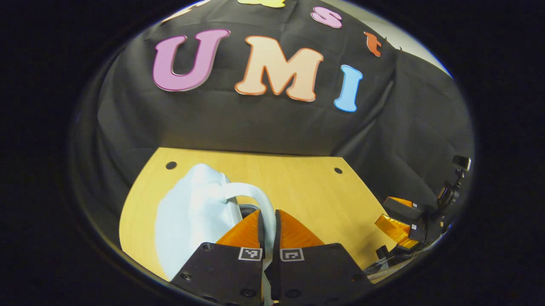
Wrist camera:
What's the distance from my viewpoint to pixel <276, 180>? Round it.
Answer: Somewhere near 57 centimeters.
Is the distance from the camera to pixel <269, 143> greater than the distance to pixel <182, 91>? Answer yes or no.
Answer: Yes.
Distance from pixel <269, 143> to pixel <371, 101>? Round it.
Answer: Best guess: 68 centimeters.
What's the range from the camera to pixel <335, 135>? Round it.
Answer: 73 centimeters or so.
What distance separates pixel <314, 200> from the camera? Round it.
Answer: That's 50 centimeters.
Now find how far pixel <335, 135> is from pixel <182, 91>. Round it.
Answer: About 80 centimeters apart.
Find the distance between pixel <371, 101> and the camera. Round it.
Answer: Its depth is about 59 centimeters.
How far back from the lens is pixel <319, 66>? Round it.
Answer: Approximately 42 centimeters.
